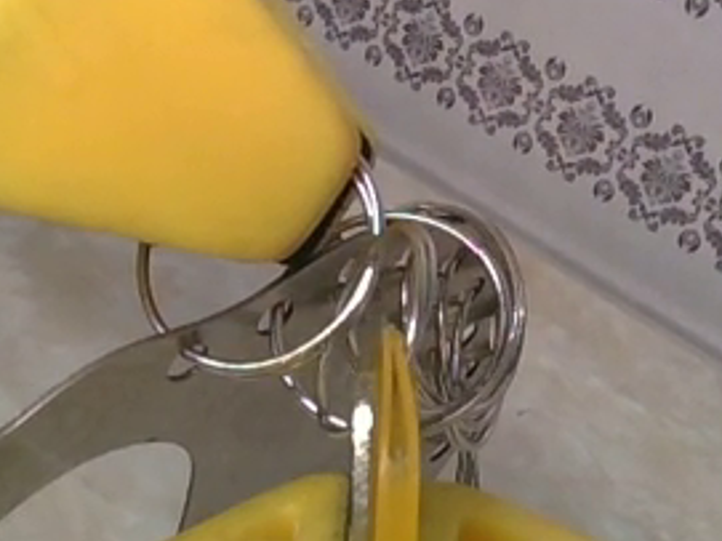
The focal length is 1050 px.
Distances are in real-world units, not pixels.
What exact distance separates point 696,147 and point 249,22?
1.848 ft

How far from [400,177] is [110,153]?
0.591 meters

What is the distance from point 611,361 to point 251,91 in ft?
1.753

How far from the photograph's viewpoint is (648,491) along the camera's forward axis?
20.79 inches

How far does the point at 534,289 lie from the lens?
0.627 m

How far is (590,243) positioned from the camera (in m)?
0.669

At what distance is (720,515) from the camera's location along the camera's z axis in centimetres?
52.9

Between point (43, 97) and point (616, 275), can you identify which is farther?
point (616, 275)

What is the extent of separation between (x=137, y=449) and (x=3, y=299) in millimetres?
106

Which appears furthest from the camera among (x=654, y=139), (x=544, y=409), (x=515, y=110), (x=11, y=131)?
(x=515, y=110)

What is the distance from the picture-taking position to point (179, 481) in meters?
0.459

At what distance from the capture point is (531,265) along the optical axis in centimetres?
64.6

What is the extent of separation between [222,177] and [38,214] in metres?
0.015

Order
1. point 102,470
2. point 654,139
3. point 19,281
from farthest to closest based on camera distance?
point 654,139, point 19,281, point 102,470

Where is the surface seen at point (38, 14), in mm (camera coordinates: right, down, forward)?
(-24, -19, 77)

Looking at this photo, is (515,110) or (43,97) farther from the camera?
(515,110)

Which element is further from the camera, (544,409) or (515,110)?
(515,110)

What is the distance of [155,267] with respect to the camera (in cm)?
55.3

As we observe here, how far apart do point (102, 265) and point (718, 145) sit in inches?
13.80

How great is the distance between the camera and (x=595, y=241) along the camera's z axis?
667mm

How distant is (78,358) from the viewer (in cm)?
49.4

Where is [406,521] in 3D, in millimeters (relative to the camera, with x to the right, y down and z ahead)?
(3, 17, 75)

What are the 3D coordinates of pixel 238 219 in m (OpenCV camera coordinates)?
(-0.011, -0.005, 0.091)
